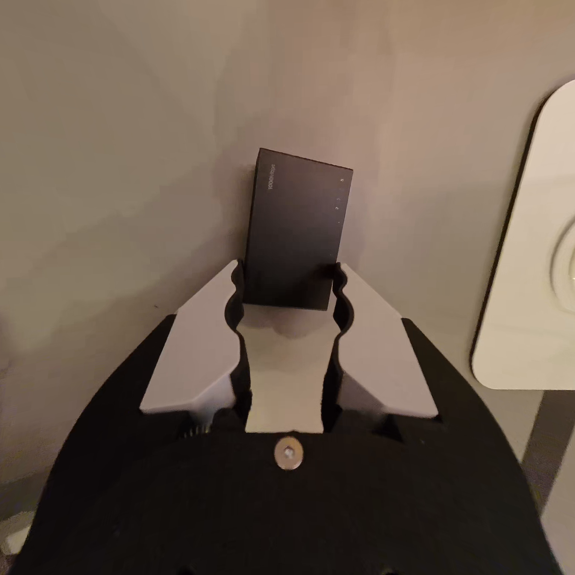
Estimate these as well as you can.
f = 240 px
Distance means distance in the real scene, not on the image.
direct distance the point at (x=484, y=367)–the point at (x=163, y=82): 0.30 metres
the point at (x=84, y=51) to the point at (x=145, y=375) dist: 0.17 metres
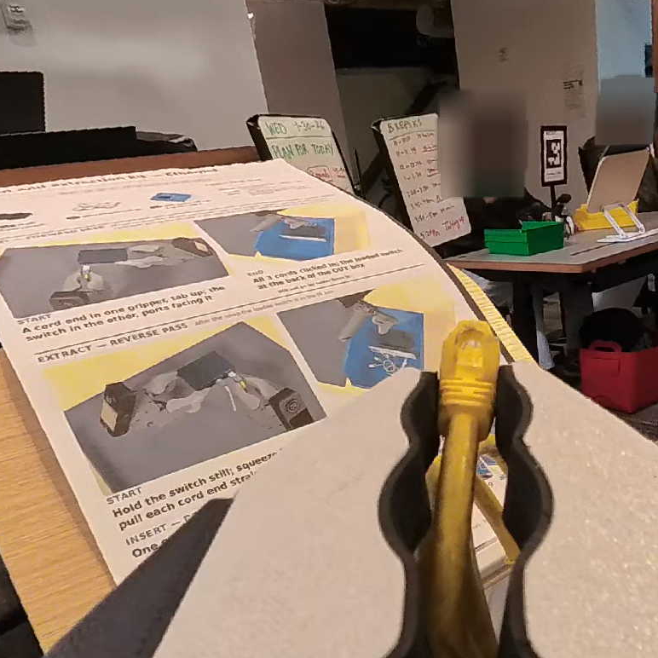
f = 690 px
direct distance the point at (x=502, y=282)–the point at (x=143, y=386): 2.80 metres
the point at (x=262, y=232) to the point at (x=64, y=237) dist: 0.12 metres
